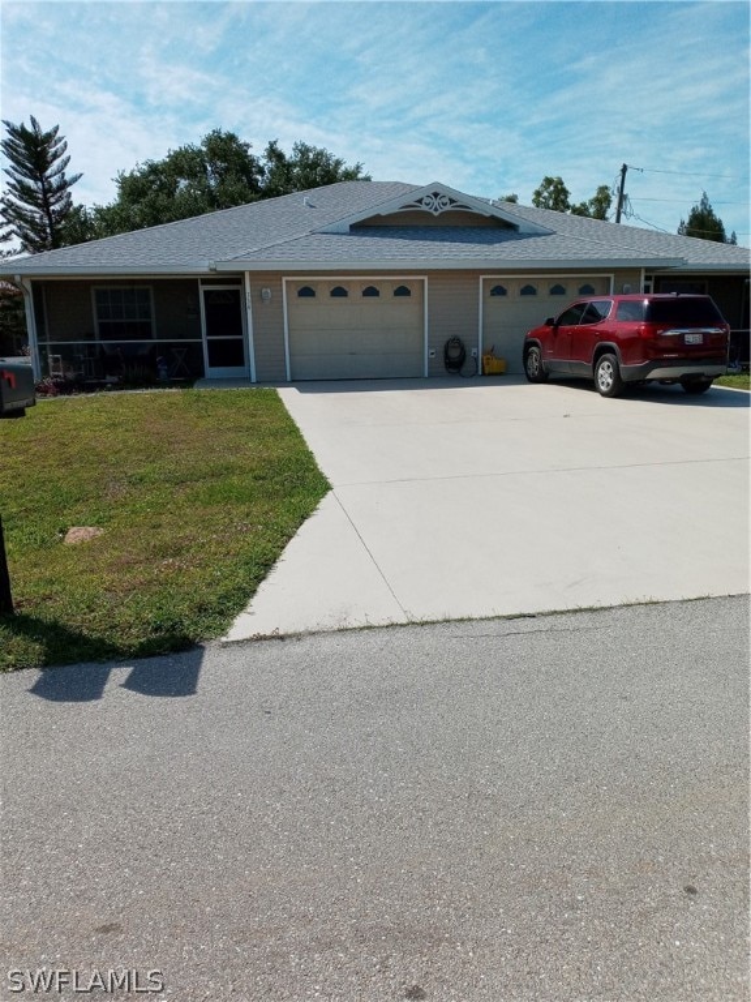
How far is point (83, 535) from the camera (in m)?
6.547
